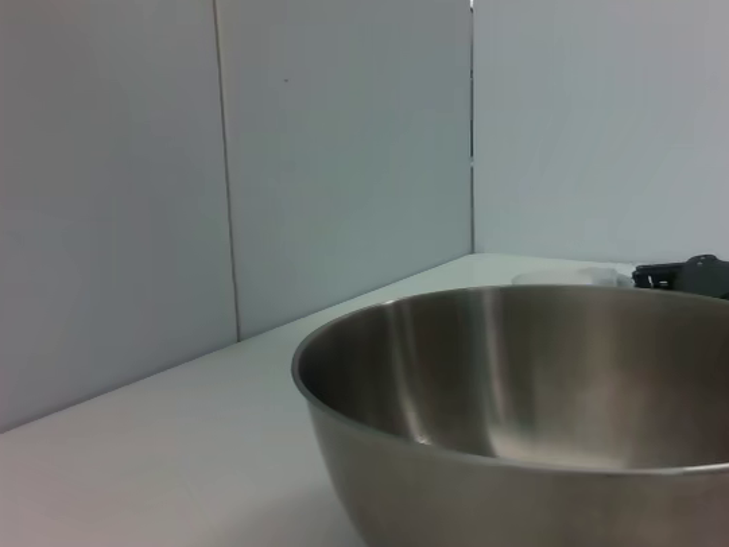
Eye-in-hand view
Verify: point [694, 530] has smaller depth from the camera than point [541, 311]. Yes
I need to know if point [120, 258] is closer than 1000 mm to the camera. Yes
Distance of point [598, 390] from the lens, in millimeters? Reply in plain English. That's 423 mm.
